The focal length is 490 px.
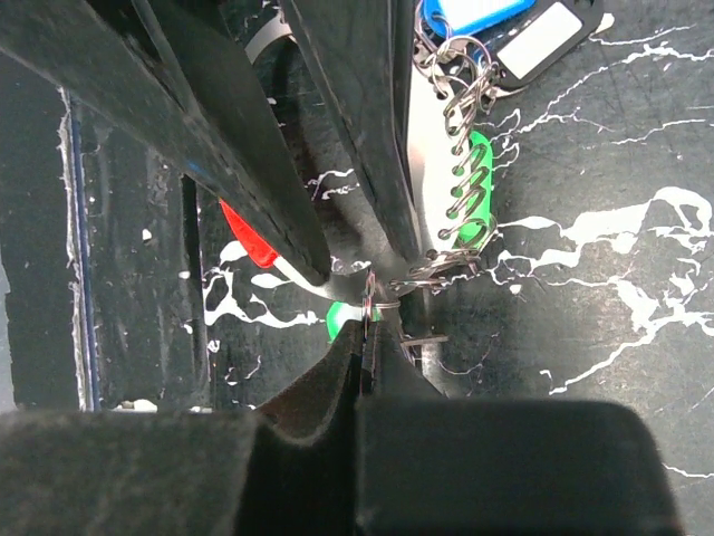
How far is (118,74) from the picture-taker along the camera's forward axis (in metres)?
0.08

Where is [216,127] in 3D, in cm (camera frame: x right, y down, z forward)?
(-2.6, -2.7, 9.4)

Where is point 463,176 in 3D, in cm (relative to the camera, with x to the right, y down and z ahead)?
(3.8, -3.2, 16.7)

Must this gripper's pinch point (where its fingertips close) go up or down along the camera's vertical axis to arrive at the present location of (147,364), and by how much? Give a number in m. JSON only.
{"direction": "down", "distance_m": 0.030}

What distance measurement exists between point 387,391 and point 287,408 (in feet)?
0.06

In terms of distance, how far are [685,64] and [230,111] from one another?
0.533 feet

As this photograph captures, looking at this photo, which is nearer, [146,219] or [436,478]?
[436,478]

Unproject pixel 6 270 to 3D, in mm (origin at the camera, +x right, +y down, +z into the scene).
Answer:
(-193, 2, 279)

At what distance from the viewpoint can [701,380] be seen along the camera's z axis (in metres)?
0.17

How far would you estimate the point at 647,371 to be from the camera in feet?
0.57

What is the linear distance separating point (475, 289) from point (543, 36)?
0.10 m

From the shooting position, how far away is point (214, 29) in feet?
0.36

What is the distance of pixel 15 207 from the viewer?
27.5 centimetres

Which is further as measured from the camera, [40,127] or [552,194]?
[40,127]

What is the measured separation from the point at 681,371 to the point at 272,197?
0.524 ft

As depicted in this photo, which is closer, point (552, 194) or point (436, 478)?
point (436, 478)

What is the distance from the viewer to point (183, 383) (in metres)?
0.25

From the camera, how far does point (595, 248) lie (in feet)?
0.58

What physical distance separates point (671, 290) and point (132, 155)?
0.25 meters

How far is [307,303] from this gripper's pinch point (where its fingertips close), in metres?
0.07

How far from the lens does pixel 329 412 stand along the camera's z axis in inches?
3.01

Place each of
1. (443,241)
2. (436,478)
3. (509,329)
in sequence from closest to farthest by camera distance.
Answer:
(436,478)
(443,241)
(509,329)

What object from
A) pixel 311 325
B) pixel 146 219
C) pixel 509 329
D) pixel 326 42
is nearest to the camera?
pixel 326 42

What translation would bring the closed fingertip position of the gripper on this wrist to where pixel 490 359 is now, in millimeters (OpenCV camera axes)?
(51, 18, 43)

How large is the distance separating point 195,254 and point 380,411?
223 millimetres

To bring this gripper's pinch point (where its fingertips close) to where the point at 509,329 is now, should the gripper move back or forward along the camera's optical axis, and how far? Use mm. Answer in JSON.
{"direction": "forward", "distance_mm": 40}

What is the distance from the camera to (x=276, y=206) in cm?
11.1
